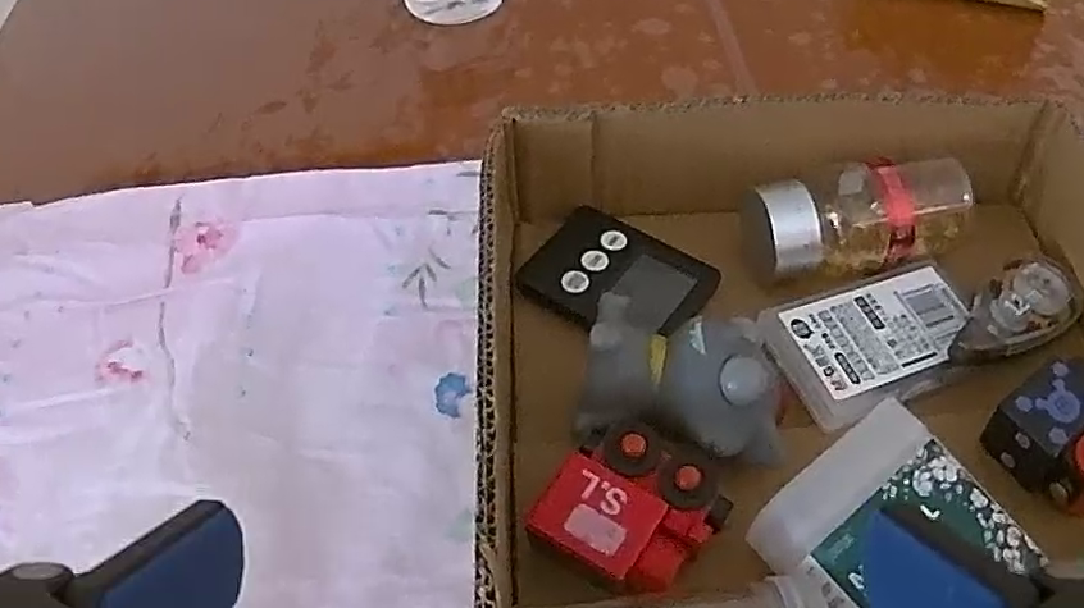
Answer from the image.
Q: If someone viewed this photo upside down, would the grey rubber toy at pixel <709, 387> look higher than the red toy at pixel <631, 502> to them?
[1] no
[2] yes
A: [1]
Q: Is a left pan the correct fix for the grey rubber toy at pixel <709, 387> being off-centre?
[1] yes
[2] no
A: [2]
